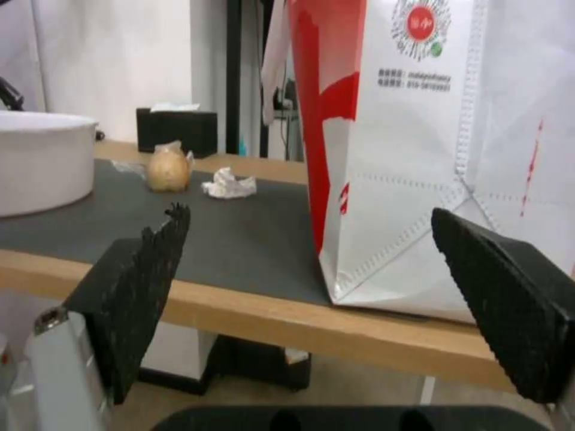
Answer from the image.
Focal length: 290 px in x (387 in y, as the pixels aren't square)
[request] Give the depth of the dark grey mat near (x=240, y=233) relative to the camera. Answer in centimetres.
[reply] Somewhere near 40.8 centimetres.
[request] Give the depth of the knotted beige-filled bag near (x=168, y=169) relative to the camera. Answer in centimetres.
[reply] Somewhere near 53.6 centimetres.
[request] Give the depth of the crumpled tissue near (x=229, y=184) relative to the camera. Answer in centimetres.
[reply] Somewhere near 53.3 centimetres.
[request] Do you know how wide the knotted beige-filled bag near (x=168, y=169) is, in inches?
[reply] The knotted beige-filled bag near (x=168, y=169): about 3.2 inches.
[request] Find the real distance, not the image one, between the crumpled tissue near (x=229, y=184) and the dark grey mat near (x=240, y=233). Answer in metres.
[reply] It's about 0.145 metres.
